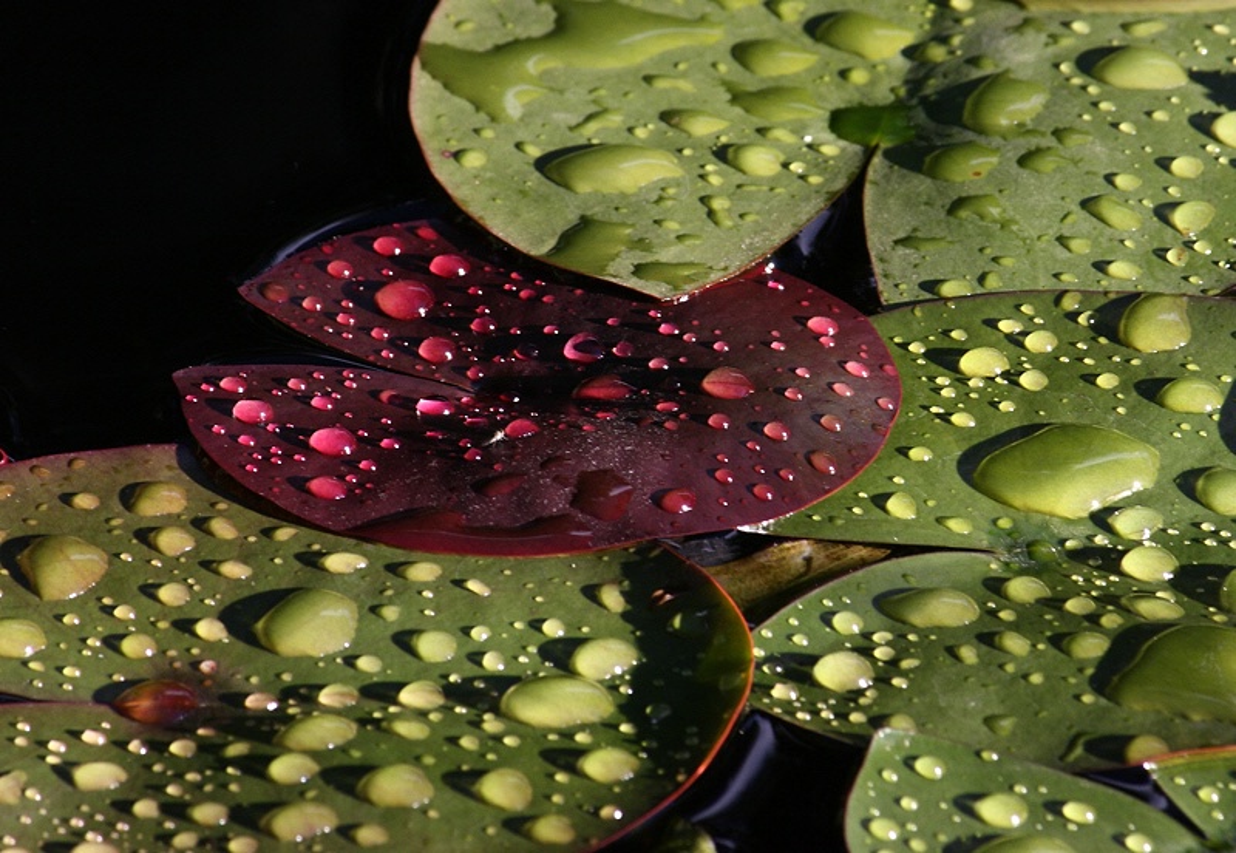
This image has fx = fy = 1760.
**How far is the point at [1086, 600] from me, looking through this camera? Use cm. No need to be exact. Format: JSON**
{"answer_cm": 21}

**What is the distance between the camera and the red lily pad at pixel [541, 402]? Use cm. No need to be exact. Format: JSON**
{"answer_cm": 23}

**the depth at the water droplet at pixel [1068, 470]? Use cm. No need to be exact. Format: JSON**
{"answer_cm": 22}

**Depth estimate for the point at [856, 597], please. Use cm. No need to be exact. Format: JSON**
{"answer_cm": 22}

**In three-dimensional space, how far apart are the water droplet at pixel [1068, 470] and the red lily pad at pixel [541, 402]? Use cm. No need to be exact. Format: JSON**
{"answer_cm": 7}

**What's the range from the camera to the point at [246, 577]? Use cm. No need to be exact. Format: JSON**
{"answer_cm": 21}

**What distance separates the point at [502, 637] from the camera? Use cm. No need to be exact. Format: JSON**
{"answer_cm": 21}

